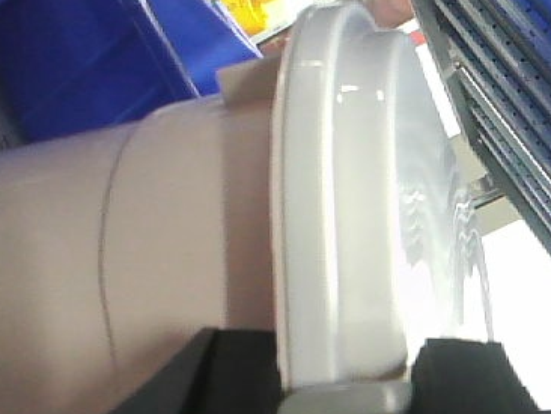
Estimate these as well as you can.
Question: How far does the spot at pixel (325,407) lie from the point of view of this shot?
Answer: 3.8 in

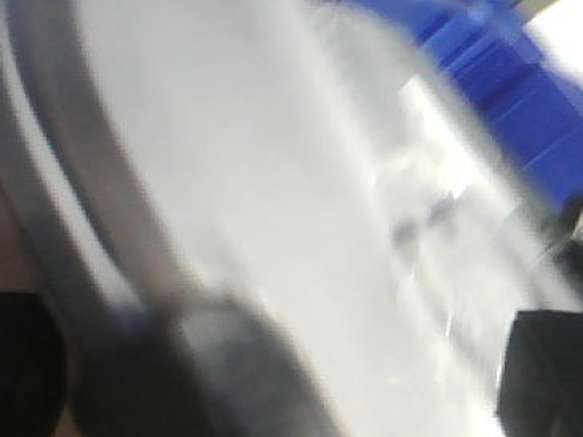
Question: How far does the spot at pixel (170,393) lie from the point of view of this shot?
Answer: 4.5 in

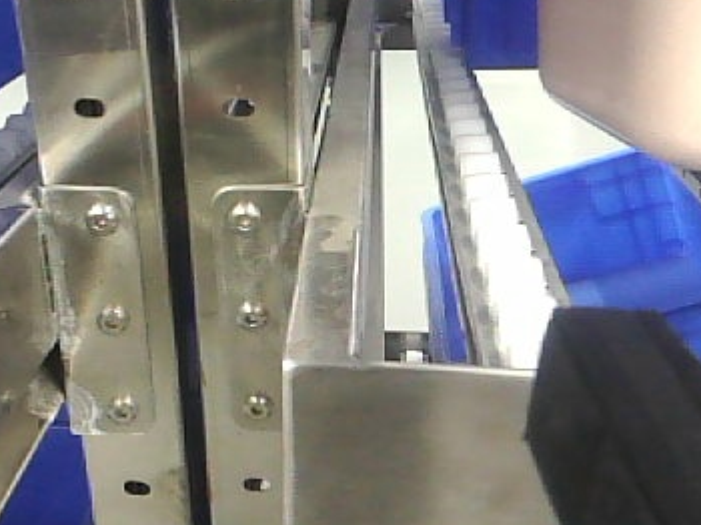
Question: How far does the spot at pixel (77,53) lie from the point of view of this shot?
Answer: 13.7 in

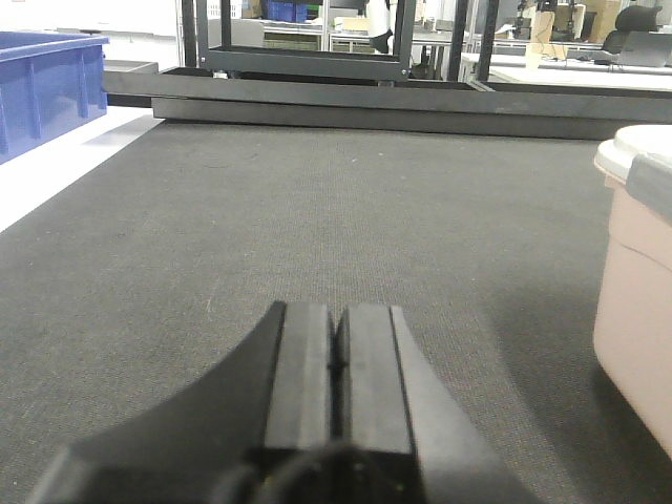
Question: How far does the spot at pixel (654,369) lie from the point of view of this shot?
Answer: 10.9 in

